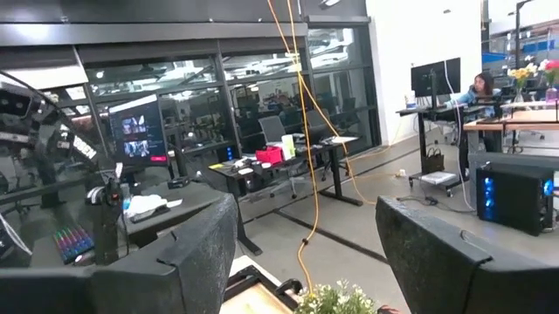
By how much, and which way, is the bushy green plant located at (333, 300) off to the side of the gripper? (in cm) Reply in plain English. Laterally, the bushy green plant located at (333, 300) lies away from the gripper tips by 6.7 centimeters right.
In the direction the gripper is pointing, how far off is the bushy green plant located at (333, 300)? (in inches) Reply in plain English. Measured along the approach axis, the fingertips are short of the bushy green plant located at (333, 300) by 9.9 inches.
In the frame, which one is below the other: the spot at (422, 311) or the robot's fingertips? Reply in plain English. The spot at (422, 311) appears below the robot's fingertips in the frame.
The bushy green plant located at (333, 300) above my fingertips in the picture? No.
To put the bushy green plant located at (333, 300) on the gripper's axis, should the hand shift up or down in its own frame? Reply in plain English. In the gripper's own frame, the vertical direction toward the bushy green plant located at (333, 300) is down.
